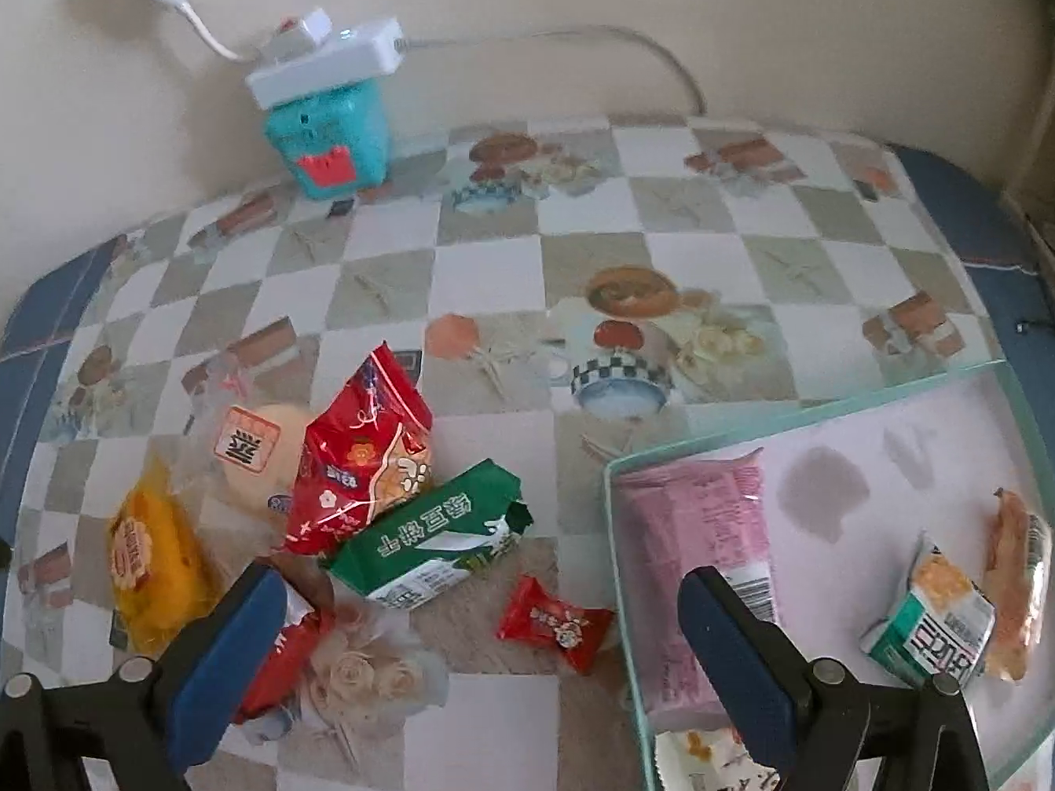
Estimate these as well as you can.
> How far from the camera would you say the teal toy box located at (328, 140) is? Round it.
around 29 centimeters
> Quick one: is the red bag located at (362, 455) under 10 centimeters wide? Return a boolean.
true
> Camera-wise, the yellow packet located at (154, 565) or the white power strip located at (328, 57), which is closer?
the yellow packet
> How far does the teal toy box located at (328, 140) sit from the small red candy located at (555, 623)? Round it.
around 34 centimeters
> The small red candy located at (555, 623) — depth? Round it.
around 18 centimeters
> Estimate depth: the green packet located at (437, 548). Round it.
around 17 centimeters
